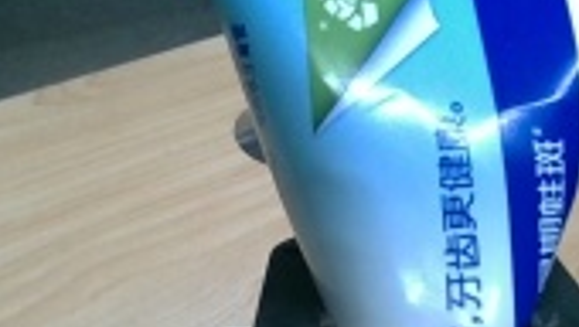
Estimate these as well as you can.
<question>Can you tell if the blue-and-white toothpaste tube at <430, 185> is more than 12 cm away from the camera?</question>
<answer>no</answer>
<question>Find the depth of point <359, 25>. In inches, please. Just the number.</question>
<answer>3.0</answer>
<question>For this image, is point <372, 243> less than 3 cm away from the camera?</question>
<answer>no</answer>
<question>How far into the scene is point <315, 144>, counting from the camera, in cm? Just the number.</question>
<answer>7.9</answer>
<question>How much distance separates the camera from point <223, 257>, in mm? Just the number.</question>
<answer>341</answer>
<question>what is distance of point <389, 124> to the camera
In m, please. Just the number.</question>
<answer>0.076</answer>
